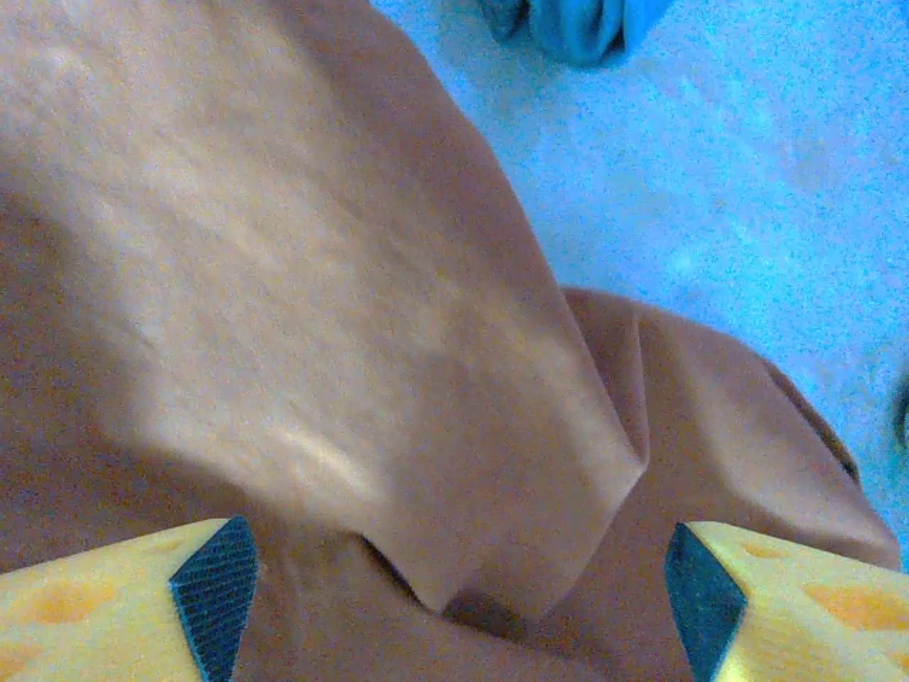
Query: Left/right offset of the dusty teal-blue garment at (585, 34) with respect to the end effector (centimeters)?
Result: right: 3.9 centimeters
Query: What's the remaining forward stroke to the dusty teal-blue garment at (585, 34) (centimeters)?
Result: about 13.7 centimeters
